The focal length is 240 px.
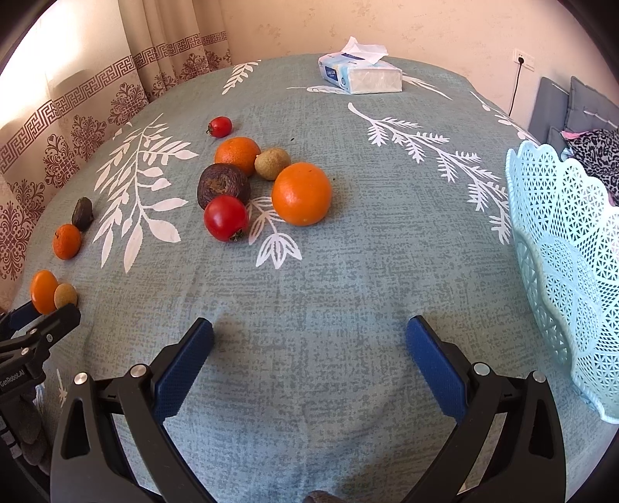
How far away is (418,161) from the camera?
181 mm

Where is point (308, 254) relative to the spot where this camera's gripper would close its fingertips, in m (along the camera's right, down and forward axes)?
(0.000, -0.036, 0.009)

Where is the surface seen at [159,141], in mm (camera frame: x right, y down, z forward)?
(-209, -159, 264)

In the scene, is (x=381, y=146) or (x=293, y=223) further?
(x=381, y=146)

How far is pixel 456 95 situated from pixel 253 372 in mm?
484

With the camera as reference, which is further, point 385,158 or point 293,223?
point 385,158

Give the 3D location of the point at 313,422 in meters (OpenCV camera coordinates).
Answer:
(0.003, 0.072, 0.084)

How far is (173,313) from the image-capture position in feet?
0.396

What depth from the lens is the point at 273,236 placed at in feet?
0.485

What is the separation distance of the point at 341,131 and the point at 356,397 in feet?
0.745

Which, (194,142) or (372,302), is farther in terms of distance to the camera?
(194,142)

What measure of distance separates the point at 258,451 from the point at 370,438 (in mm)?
49

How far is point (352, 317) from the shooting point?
0.113 metres

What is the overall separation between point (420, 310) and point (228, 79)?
531 mm

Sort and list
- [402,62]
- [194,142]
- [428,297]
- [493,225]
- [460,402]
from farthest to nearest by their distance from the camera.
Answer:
[402,62] > [194,142] > [493,225] > [428,297] > [460,402]

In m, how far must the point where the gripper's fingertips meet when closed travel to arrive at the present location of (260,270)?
0.039

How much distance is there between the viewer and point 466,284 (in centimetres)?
11.4

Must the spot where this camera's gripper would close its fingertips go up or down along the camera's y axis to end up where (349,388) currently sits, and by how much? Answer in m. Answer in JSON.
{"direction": "down", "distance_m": 0.023}

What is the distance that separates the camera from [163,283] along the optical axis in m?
0.134

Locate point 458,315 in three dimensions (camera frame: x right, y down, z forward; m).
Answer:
(0.081, 0.033, 0.105)

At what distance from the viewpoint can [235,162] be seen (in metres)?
0.166

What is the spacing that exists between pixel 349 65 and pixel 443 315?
0.321 m

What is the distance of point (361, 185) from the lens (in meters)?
0.168

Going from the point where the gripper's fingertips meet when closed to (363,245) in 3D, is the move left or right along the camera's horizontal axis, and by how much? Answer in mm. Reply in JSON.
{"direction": "right", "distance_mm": 32}

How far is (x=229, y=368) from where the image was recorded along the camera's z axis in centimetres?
10.1

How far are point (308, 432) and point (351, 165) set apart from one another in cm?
18.3

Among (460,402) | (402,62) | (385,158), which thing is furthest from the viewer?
(402,62)
